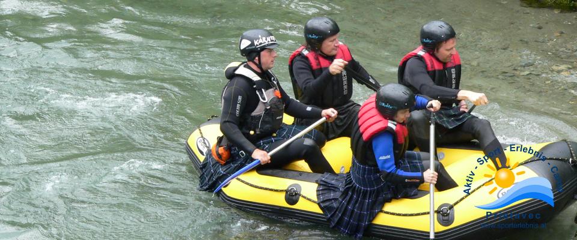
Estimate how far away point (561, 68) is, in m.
18.734
